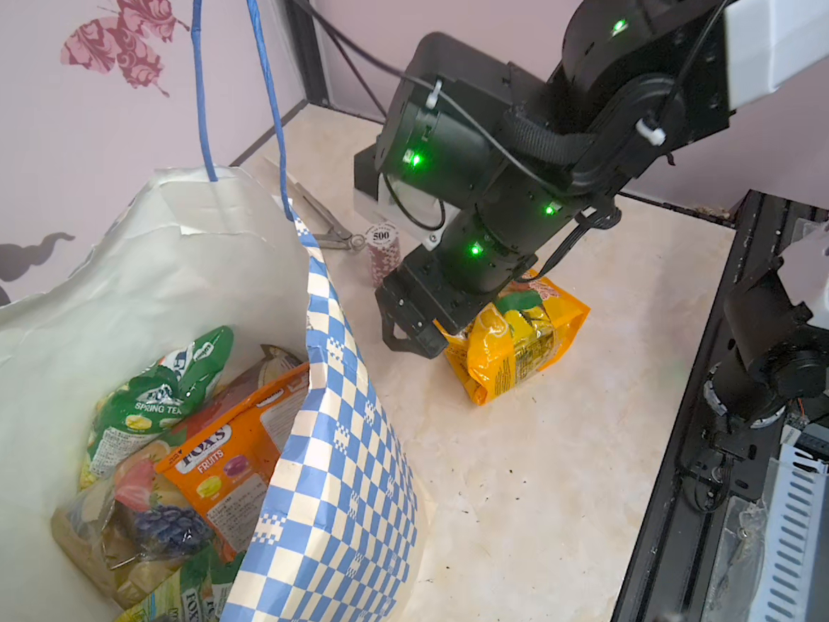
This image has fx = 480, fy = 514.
For the green packet at (166, 392), the width is 4.6 centimetres.
The yellow snack packet at (520, 334) sits 46.3 centimetres from the camera.
From the lens, the green packet at (166, 392) is about 37.1 centimetres away.
